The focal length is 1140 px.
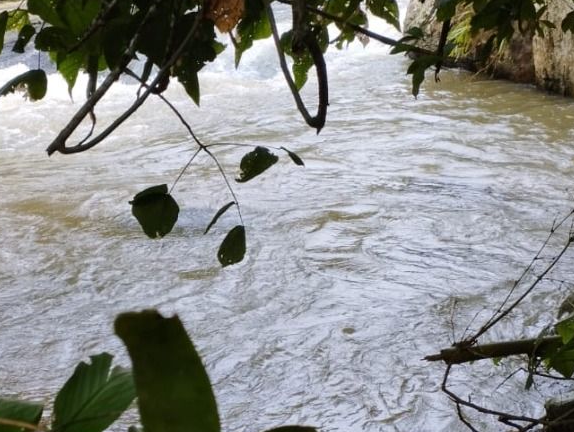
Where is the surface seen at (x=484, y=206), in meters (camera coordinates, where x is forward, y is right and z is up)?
(7.56, 1.27, 0.05)

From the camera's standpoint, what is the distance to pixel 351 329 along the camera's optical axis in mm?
5651

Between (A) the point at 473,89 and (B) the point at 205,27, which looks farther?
(A) the point at 473,89

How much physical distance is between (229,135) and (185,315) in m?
3.87

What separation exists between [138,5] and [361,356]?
3429mm

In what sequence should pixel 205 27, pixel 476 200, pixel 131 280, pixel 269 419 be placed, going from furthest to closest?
pixel 476 200
pixel 131 280
pixel 269 419
pixel 205 27

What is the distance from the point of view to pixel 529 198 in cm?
770

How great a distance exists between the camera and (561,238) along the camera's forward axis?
686cm

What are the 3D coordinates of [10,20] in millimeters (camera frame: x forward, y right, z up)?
(2447, -594, 418)

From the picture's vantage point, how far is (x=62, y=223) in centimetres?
746

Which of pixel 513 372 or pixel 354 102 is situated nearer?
pixel 513 372

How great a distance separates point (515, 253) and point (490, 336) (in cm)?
128

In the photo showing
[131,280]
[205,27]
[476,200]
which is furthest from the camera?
[476,200]

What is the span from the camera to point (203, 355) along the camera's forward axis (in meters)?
5.32

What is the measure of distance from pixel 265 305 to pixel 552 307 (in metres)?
1.44

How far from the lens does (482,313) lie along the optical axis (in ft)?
19.0

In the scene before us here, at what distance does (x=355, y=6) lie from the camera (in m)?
2.68

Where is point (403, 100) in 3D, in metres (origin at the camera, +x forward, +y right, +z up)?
(10.69, 1.05, 1.04)

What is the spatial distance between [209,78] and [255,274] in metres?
5.63

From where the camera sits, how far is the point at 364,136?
9.41 m

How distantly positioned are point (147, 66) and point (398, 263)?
15.6 feet

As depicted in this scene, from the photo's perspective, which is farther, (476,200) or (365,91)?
(365,91)

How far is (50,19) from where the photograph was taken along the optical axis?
7.70ft
